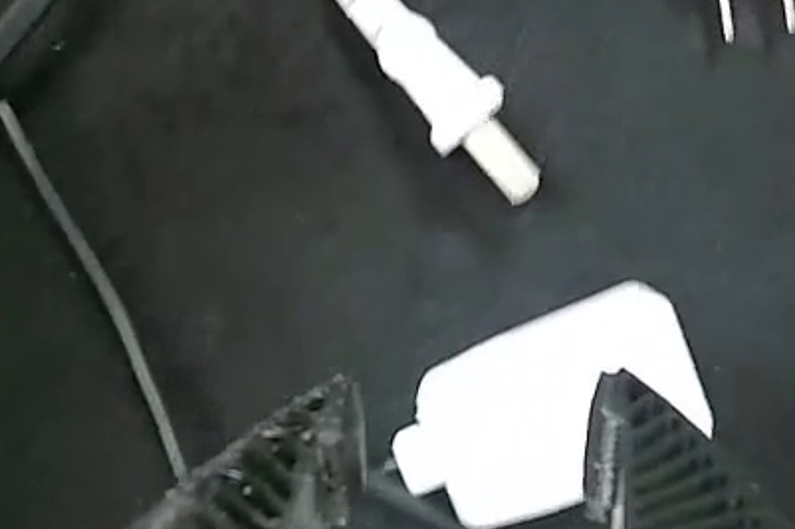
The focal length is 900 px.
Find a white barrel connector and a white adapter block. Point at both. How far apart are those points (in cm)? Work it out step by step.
White barrel connector: at (419, 74), depth ≈ 15.8 cm
White adapter block: at (548, 407), depth ≈ 16.2 cm
Offset in the image plane ≈ 6.3 cm
Depth offset = 16.2 - 15.8 = 0.4 cm
Distance = sqrt(offset in the image plane^2 + depth offset^2) = sqrt(6.3^2 + 0.4^2) = 6.3 cm
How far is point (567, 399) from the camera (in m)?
0.16
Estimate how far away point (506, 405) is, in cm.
16.2
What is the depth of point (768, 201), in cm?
18.5
